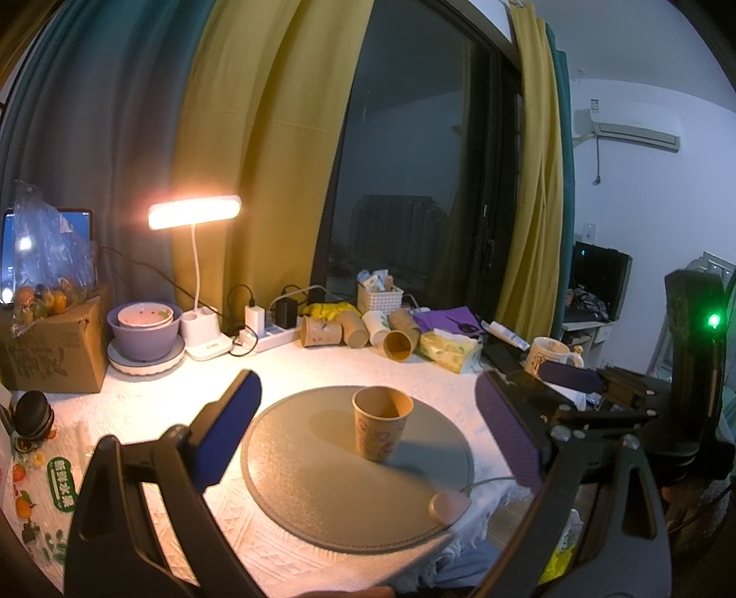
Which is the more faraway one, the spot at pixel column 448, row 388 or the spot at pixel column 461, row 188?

The spot at pixel column 461, row 188.

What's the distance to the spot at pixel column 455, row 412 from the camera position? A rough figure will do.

Roughly 45 centimetres.

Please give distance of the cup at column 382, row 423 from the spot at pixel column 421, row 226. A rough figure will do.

Roughly 94 centimetres.

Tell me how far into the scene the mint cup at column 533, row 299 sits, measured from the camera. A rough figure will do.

Not in frame.

